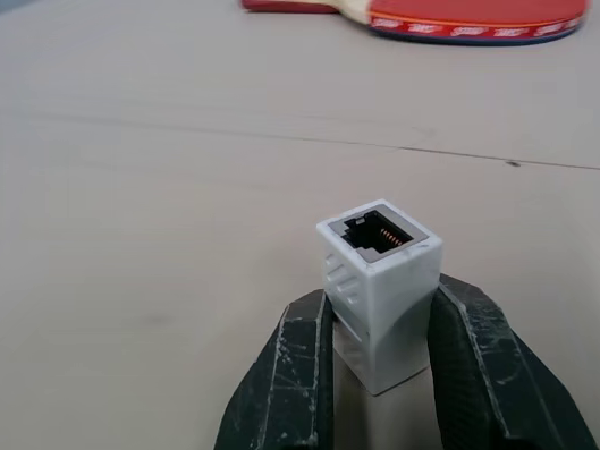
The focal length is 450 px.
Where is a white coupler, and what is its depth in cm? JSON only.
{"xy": [380, 293], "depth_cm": 8.1}
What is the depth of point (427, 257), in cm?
8.2
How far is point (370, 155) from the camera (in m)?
0.163
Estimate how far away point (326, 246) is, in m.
0.089
